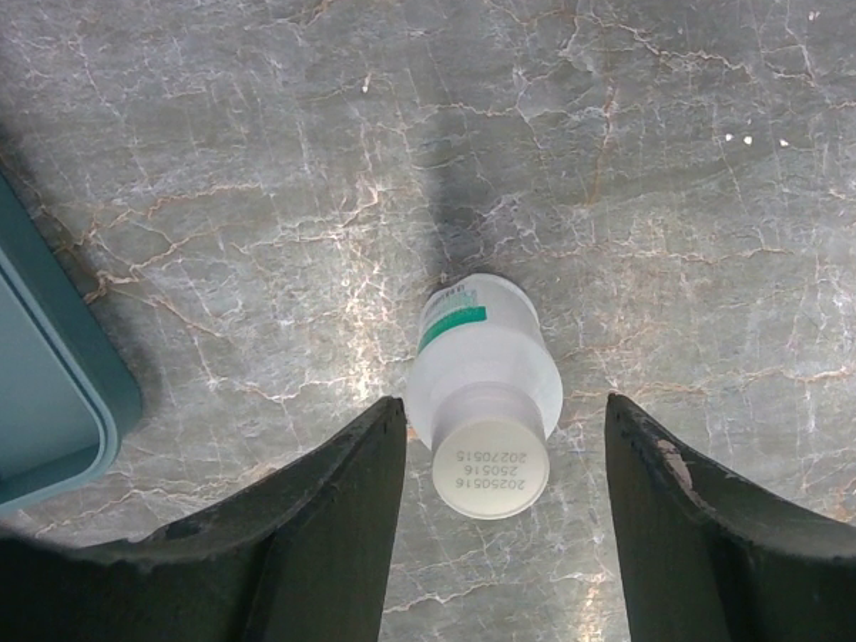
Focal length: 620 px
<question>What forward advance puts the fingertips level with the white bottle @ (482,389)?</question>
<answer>0.2 inches forward.</answer>
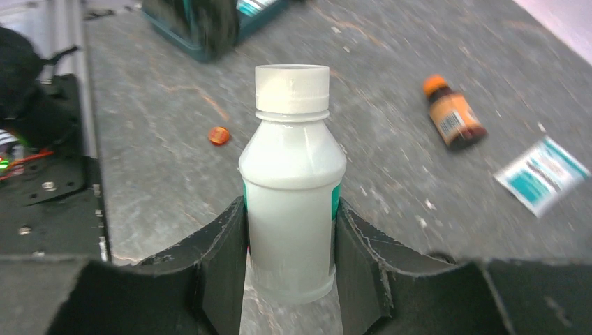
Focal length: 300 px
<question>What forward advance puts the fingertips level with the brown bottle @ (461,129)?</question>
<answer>6.8 inches forward.</answer>
